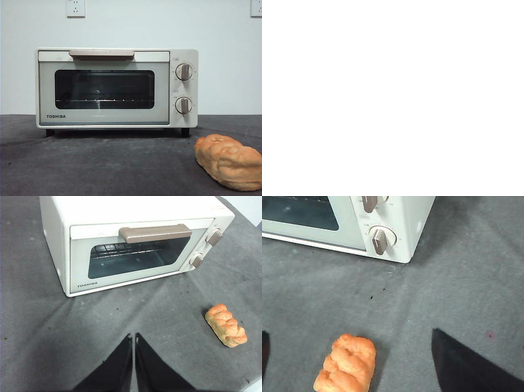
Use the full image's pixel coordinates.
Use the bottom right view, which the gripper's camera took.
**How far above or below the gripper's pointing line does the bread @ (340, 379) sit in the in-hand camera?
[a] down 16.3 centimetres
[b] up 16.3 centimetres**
[a]

